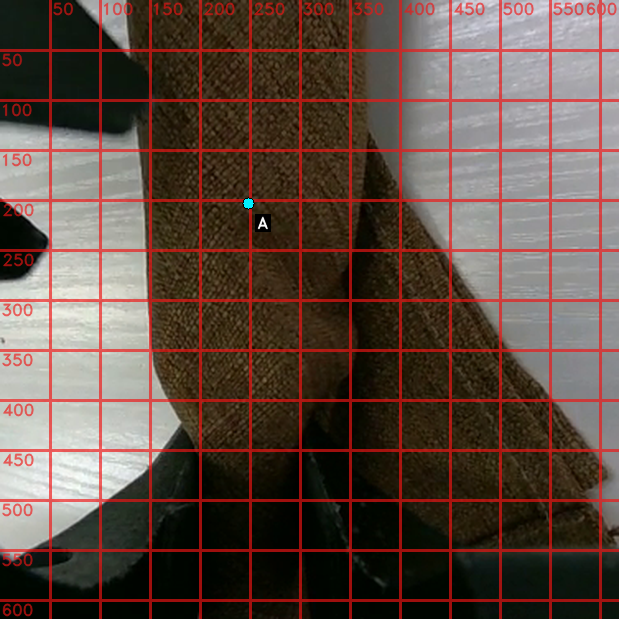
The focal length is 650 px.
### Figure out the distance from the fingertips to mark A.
About 5.9cm.

